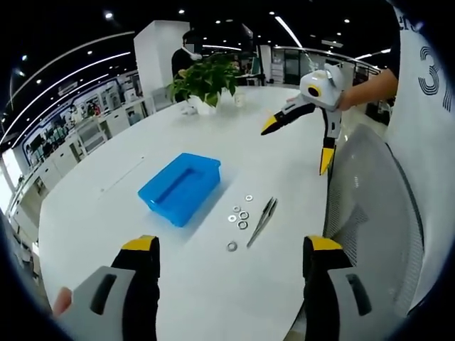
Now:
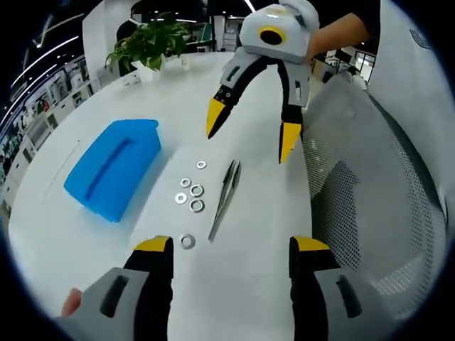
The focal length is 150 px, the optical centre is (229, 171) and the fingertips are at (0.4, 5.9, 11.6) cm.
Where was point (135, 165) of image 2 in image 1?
[201, 191]
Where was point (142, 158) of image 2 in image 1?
[206, 187]
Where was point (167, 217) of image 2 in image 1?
[220, 229]
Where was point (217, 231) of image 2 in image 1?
[254, 242]
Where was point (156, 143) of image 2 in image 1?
[217, 177]
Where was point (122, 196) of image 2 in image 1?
[189, 210]
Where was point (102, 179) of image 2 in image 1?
[170, 194]
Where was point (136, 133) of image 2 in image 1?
[201, 166]
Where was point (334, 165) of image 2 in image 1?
[350, 208]
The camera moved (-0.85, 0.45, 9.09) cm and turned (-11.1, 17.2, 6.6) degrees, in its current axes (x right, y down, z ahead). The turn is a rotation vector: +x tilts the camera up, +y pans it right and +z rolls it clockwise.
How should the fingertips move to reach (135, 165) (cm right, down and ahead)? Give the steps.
In image 1: (201, 191)
Lens distortion: too large to triangulate
Depth ≈ 18.3 cm
Right of the camera ≈ -13.4 cm
Down from the camera ≈ -0.8 cm
Offset = (right, down, depth) - fingertips = (-13.4, -0.8, 18.3) - (0.4, 5.9, 11.6) = (-13.8, -6.7, 6.7) cm
Is that point where the fingertips would close? no
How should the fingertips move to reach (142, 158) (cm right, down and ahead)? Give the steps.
In image 1: (206, 187)
Lens distortion: too large to triangulate
Depth ≈ 19.6 cm
Right of the camera ≈ -13.0 cm
Down from the camera ≈ -1.9 cm
Offset = (right, down, depth) - fingertips = (-13.0, -1.9, 19.6) - (0.4, 5.9, 11.6) = (-13.4, -7.8, 8.0) cm
Is that point where the fingertips would close? no
